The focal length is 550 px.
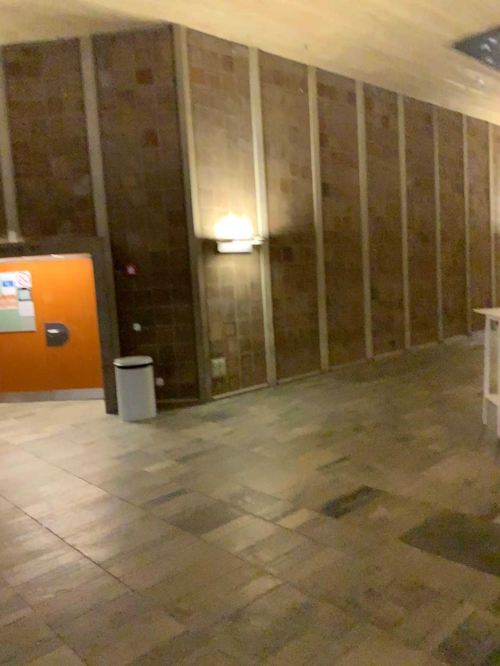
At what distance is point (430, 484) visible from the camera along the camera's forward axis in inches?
159

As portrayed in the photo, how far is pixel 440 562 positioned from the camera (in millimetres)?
3016

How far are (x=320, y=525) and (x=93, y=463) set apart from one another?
225 cm

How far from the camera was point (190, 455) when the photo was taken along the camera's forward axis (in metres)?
4.99

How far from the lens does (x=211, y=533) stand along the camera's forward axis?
138 inches

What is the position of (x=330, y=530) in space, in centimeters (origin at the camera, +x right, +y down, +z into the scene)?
(51, 128, 345)

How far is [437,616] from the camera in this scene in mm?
2557

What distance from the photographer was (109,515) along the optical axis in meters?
3.85

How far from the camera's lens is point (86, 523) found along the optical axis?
148 inches

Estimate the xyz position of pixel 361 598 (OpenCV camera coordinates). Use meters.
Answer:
(0.56, 1.35, 2.73)

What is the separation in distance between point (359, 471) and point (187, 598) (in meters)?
2.00

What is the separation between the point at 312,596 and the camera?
9.11ft

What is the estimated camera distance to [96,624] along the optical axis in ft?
8.80

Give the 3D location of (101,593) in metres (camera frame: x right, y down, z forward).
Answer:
(-0.78, 1.42, 2.93)

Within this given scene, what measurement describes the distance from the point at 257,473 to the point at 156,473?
841 mm
